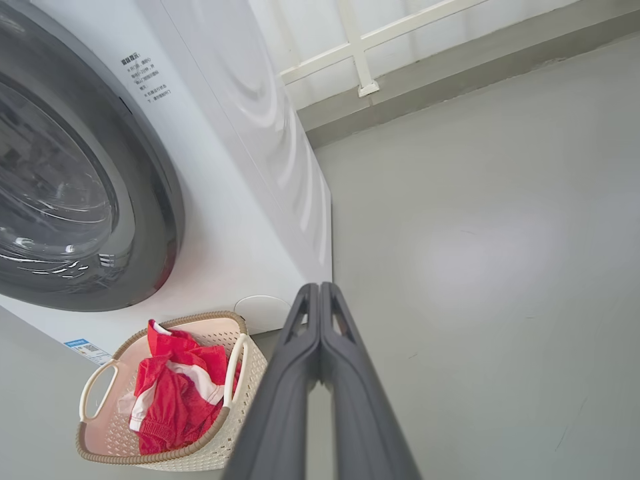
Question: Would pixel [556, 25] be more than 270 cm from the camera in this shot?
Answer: no

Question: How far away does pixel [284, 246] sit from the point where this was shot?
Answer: approx. 51.5 cm

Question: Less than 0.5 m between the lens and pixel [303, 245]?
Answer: no

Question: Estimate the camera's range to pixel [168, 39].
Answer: approx. 35.4 cm

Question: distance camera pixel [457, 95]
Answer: approx. 118.1 cm

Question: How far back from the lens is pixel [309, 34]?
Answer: approx. 127.3 cm

